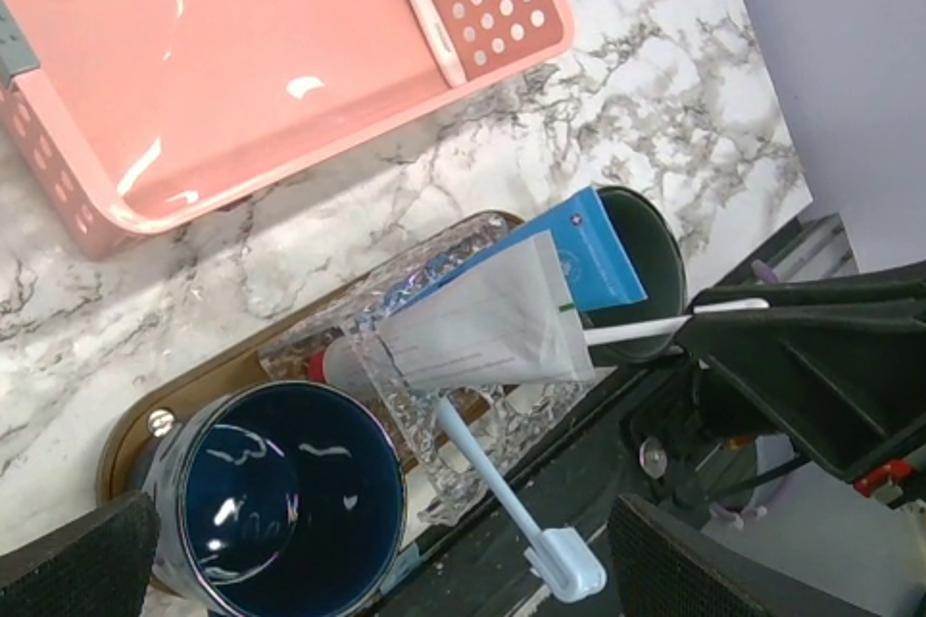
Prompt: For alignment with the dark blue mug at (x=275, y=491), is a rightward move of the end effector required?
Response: No.

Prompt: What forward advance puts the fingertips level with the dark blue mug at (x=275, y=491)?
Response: It's 11.0 centimeters.

